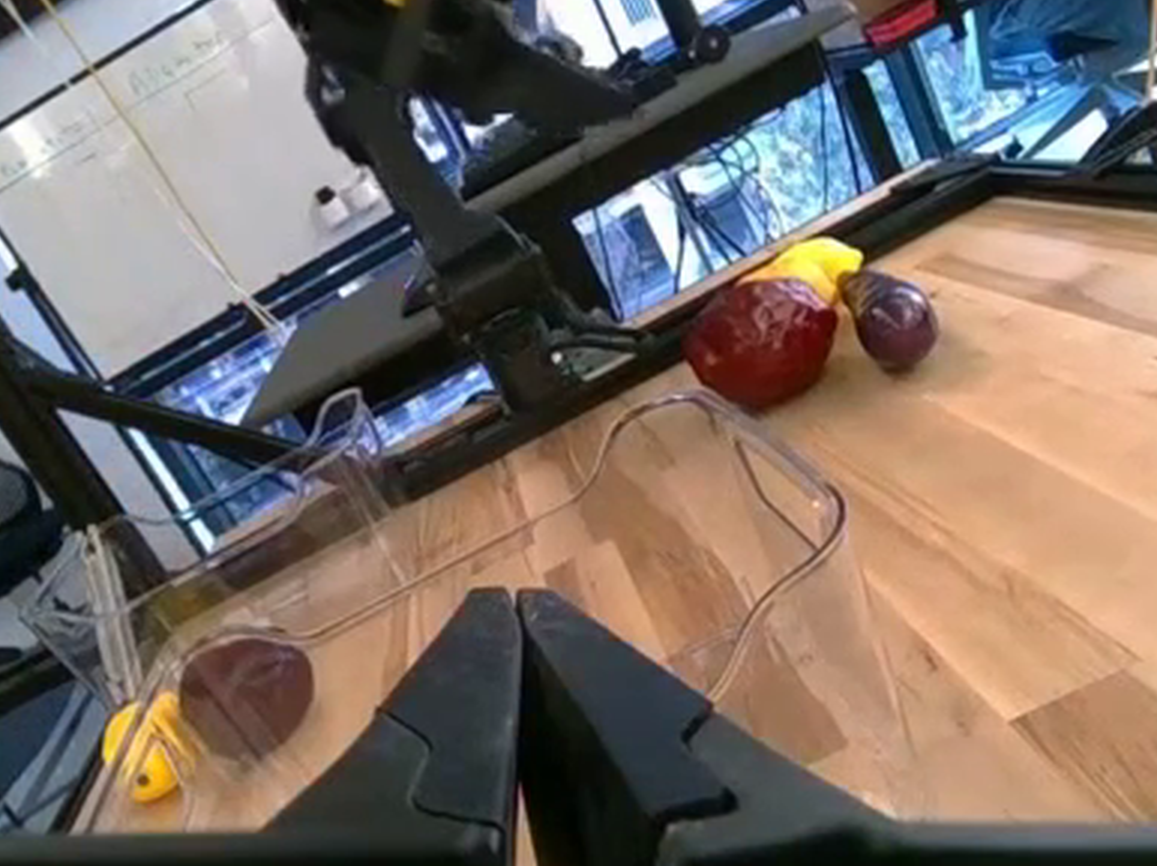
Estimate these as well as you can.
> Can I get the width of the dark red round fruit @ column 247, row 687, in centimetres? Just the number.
7.0
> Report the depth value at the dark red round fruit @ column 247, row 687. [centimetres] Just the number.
52.3
